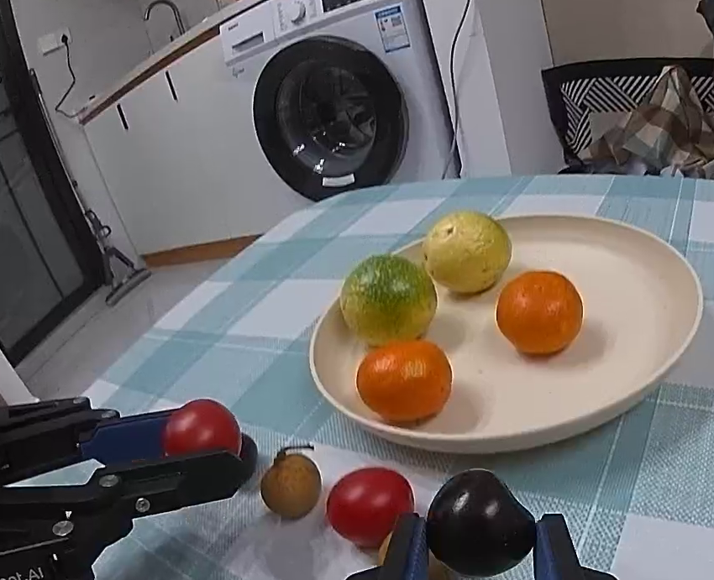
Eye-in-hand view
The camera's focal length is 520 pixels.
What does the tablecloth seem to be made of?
Woven fabric
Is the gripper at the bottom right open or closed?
Closed on a dark, round item
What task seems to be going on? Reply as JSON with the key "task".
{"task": "picking up fruit from the table, likely to put on the plate"}
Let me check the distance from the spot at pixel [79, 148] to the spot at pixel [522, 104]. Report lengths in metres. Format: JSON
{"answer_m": 1.914}
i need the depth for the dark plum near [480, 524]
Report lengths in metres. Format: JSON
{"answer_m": 0.103}
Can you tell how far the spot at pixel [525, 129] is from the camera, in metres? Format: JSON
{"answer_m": 1.262}
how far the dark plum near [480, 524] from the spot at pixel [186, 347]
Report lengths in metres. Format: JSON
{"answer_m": 0.330}
